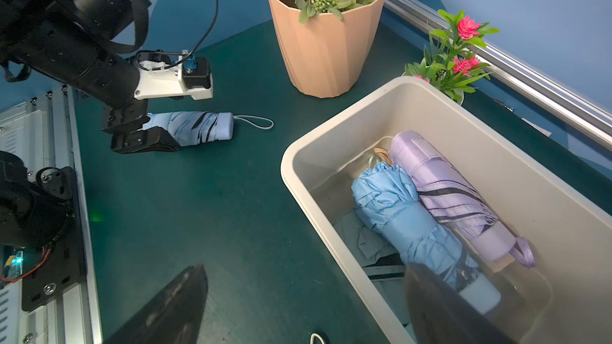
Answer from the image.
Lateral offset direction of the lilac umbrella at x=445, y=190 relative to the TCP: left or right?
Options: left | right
right
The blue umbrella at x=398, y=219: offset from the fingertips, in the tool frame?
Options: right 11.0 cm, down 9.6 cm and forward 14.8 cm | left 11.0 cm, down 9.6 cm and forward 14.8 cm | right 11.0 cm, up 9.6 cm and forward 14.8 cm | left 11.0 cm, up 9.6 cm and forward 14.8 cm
right 11.0 cm, down 9.6 cm and forward 14.8 cm
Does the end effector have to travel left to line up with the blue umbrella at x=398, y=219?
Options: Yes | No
No
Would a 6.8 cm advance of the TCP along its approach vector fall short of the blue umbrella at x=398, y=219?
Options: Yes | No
Yes
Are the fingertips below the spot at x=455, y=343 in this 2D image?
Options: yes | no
no
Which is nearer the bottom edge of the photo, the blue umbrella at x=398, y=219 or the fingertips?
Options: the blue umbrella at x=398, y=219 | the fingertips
the fingertips
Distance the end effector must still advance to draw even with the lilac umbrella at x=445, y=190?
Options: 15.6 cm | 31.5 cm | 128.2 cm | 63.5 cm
15.6 cm
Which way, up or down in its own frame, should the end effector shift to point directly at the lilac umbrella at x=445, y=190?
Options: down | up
down
